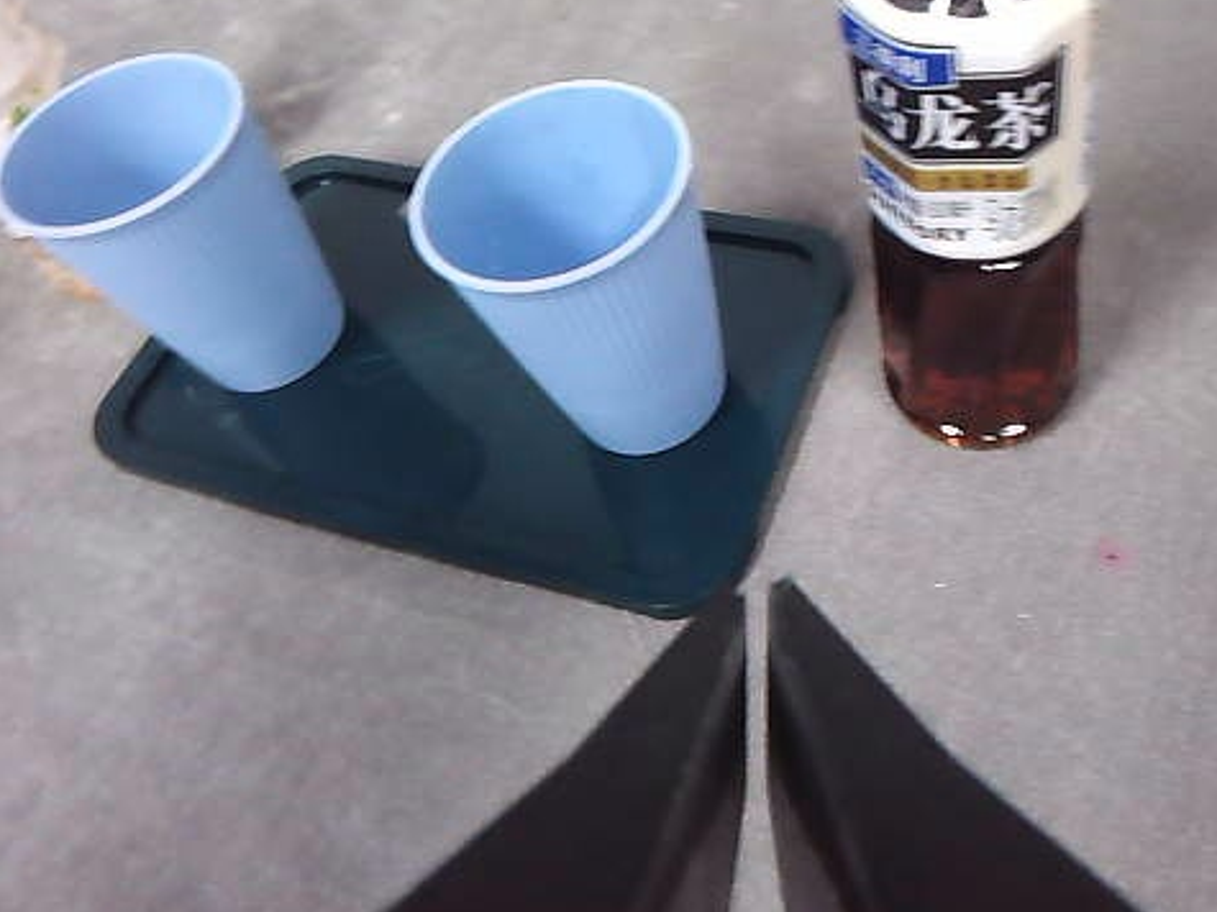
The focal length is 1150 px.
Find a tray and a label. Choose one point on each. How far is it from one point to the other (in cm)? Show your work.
Tray: pixel (418, 444), depth ≈ 41.0 cm
Label: pixel (972, 149), depth ≈ 28.0 cm
Difference in the image plane ≈ 19.0 cm
Depth difference = 41.0 - 28.0 = 13.0 cm
Distance = √(difference in the image plane² + depth difference²) = √(19.0² + 13.0²) = 23.0 cm
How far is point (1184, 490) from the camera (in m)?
0.356
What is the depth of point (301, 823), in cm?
34.3
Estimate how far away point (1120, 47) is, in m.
0.470
